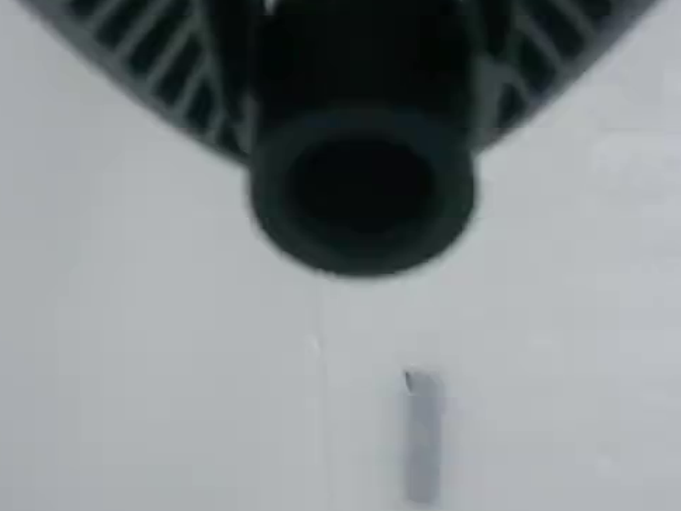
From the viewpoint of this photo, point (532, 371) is 24.8 centimeters away.
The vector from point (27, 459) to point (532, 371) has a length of 20.9 centimeters.
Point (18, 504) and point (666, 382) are 26.7 centimeters apart.
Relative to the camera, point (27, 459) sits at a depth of 26.0 centimeters.
